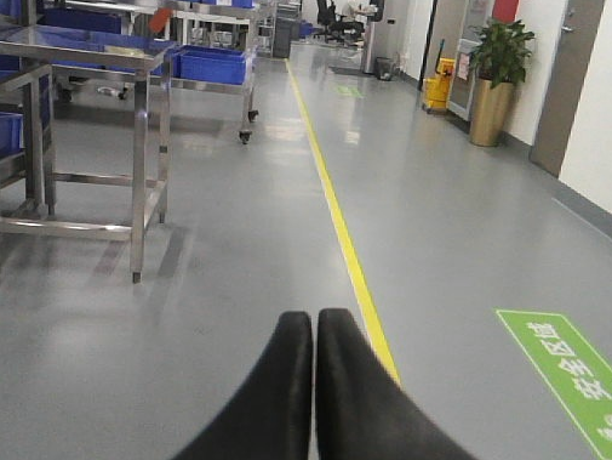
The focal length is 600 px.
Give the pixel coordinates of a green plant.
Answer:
(501, 52)

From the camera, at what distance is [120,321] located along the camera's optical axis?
1.850m

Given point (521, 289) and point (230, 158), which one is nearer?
point (521, 289)

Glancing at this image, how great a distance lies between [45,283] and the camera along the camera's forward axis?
2016 millimetres

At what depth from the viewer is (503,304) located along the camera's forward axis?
2272 mm

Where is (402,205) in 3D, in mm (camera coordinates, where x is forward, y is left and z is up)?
(3211, -524, 131)

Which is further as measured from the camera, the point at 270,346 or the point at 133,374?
the point at 133,374

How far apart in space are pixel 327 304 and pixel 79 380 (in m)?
0.852

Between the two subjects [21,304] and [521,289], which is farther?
[521,289]

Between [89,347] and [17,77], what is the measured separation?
0.968m

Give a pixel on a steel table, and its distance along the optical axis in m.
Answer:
[75, 46], 1.857 m

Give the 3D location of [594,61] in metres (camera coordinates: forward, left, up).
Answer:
(3.383, -1.651, 0.965)

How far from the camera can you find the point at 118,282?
2.069 meters

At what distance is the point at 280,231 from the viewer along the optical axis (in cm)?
266.5

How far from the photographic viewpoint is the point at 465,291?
233.4cm

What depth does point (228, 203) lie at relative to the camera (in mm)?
2920

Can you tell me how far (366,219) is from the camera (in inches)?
116.41

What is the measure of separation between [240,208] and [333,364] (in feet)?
9.171

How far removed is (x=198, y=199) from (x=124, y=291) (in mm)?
959
